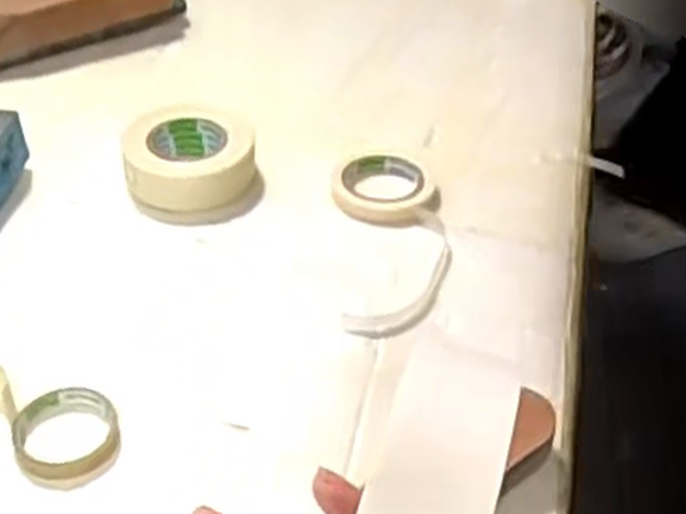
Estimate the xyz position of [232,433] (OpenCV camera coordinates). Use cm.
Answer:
(-3.7, 5.8, 35.6)

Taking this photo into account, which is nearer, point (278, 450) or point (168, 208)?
point (278, 450)

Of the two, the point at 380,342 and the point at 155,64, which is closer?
the point at 380,342

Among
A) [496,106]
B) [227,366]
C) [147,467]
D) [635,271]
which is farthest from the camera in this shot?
[635,271]

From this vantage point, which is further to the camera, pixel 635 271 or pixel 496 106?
pixel 635 271

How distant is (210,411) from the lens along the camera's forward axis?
359mm

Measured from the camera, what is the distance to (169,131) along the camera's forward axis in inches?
18.31

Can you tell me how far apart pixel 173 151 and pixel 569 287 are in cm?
17.8

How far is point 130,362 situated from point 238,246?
75mm

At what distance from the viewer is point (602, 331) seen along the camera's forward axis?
1.467 m

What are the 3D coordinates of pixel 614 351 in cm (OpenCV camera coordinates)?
(35.6, 12.4, 145.9)

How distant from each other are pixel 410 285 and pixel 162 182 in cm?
10.9

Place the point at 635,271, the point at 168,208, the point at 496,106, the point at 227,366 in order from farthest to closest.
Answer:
the point at 635,271
the point at 496,106
the point at 168,208
the point at 227,366

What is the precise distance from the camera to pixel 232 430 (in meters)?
0.356

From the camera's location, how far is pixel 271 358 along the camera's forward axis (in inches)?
15.00

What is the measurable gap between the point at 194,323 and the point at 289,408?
5.0 cm

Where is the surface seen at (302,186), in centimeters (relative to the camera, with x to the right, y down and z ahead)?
(-1.8, -3.1, 46.8)

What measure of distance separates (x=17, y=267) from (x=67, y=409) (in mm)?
84

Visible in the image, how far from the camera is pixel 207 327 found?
38.7 cm

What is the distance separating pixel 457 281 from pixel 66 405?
0.155 meters

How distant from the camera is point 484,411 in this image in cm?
23.6

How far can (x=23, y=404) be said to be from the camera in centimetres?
35.6

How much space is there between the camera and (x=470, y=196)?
1.508 ft
